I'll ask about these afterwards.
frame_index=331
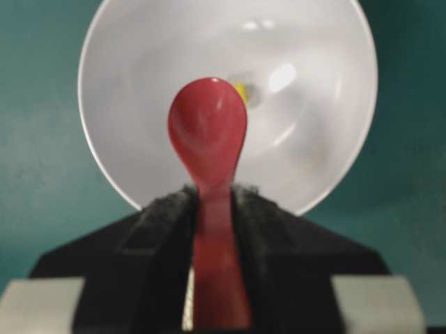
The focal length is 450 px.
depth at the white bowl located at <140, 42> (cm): 24.5
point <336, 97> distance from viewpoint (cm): 22.3
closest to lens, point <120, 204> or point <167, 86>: point <167, 86>
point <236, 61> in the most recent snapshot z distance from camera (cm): 25.3
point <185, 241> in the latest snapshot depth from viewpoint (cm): 11.7
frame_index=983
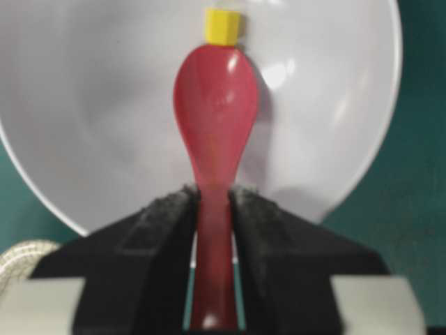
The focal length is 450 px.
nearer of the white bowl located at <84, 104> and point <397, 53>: point <397, 53>
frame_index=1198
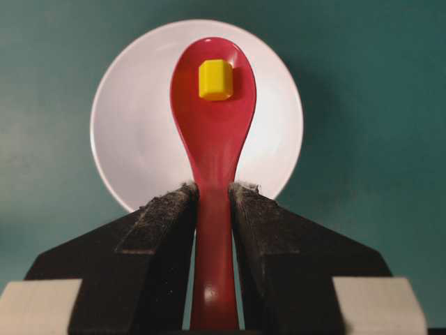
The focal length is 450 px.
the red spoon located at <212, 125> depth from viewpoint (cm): 15.5
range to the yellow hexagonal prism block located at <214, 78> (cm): 15.3
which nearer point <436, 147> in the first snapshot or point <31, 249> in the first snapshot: point <436, 147> in the first snapshot
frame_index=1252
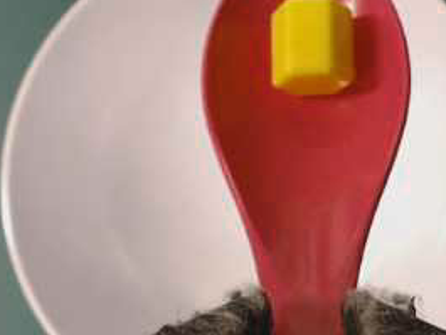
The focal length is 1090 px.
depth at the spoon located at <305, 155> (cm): 15.9
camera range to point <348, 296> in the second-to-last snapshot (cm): 7.9
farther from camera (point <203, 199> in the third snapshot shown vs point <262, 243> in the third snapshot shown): point <203, 199> in the third snapshot shown
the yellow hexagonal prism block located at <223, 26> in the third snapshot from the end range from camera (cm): 18.9
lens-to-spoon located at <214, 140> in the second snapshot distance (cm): 17.8
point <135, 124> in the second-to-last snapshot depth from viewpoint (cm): 35.1
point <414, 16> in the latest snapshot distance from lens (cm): 33.4
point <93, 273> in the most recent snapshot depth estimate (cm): 34.3
